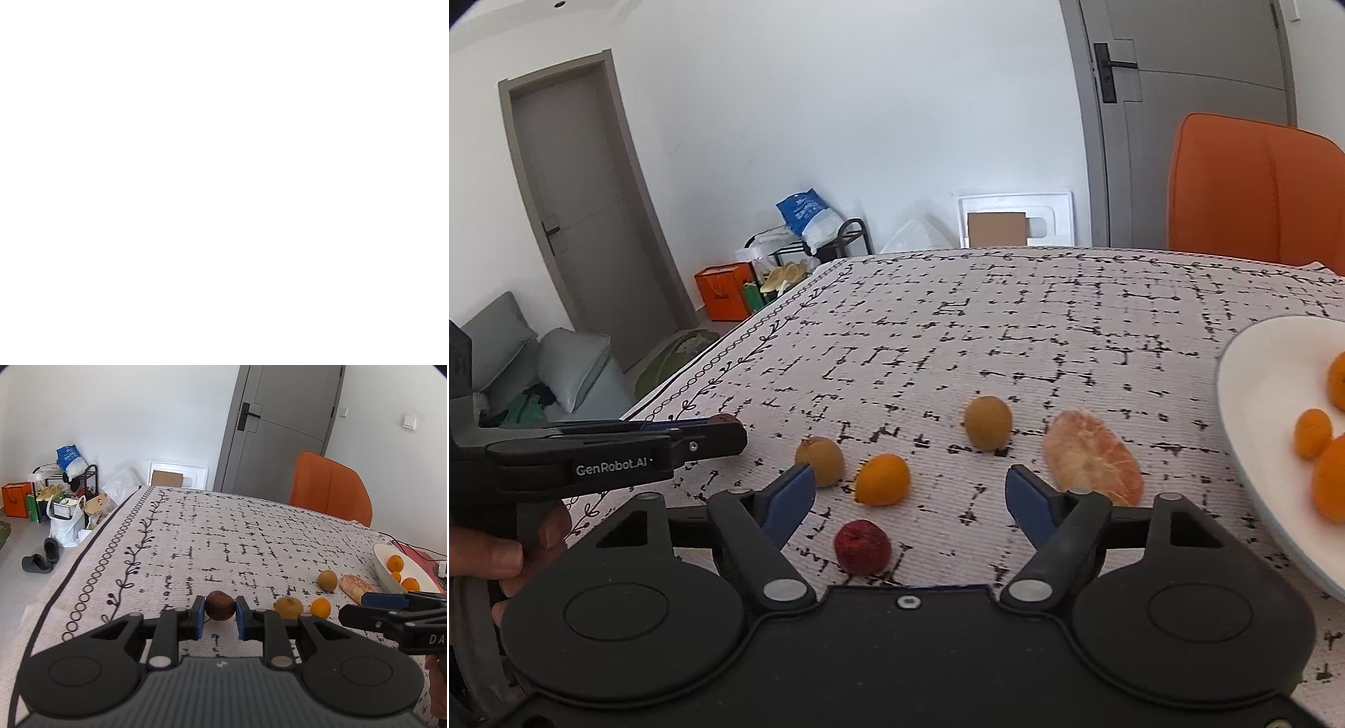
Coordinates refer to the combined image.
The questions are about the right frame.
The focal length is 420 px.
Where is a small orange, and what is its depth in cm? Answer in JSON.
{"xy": [882, 479], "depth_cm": 18.9}
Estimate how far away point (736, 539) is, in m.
0.069
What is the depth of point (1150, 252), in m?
0.373
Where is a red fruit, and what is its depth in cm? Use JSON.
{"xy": [862, 546], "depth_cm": 15.8}
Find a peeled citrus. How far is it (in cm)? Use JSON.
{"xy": [1093, 457], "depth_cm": 17.0}
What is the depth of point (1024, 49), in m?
1.148
